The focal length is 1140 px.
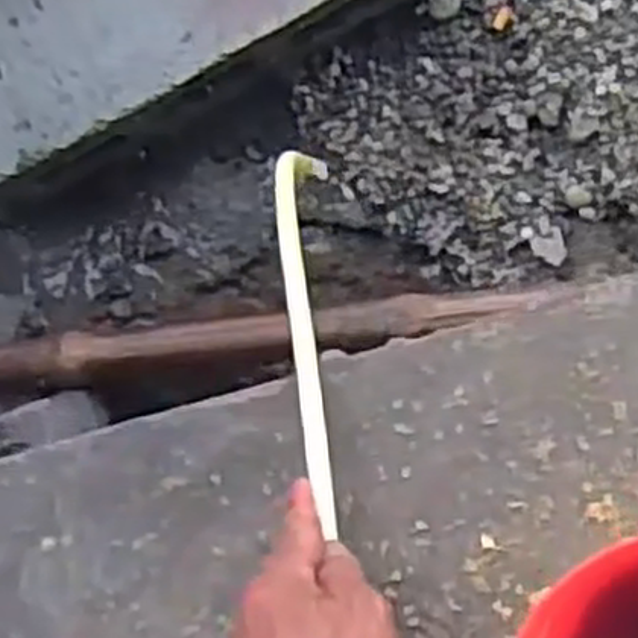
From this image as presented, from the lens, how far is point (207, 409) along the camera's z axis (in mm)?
615

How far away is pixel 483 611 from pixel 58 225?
1.736 feet

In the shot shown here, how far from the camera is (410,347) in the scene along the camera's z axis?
1.937ft

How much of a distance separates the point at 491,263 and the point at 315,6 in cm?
24.1

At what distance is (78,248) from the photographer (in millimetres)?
951

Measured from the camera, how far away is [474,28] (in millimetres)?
890

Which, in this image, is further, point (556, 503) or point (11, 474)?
point (11, 474)

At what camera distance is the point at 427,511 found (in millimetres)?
585

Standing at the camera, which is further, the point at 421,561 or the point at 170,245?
the point at 170,245

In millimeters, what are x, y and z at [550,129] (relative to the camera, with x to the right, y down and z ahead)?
(184, -150, 892)

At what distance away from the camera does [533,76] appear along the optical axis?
0.885m

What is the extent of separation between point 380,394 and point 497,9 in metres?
0.421

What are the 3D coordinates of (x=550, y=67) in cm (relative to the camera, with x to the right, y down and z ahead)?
(18.2, -19.7, 88.1)

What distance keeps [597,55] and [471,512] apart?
446 mm

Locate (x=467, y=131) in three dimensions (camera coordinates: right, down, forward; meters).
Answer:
(0.117, -0.148, 0.891)

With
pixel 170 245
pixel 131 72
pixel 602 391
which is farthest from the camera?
pixel 170 245

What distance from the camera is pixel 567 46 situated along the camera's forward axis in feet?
2.883

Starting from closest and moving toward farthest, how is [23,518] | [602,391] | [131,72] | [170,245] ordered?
1. [602,391]
2. [23,518]
3. [131,72]
4. [170,245]

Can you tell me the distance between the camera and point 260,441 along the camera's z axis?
608 millimetres

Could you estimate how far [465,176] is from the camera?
891 mm

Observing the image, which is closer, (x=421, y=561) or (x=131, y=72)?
(x=421, y=561)

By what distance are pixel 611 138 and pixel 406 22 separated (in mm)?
187

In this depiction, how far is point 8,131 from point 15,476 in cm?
31.1
